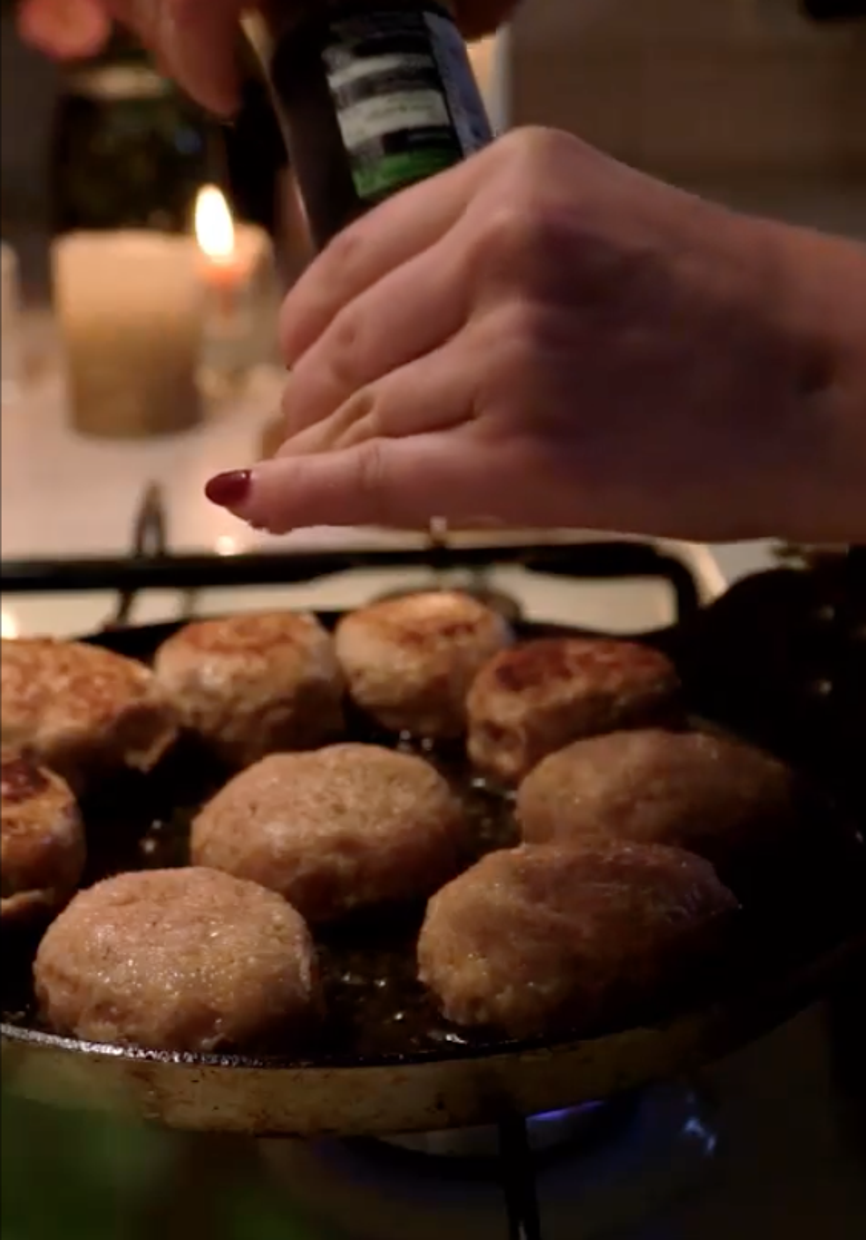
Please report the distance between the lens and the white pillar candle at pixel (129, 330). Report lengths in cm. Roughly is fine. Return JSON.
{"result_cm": 106}
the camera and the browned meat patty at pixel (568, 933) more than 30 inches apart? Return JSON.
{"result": false}
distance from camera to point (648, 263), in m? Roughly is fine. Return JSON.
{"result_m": 0.52}
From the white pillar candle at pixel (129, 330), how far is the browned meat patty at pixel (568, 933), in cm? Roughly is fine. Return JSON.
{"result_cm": 53}
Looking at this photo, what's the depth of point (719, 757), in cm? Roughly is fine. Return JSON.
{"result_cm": 69}
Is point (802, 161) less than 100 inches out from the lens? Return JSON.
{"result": true}
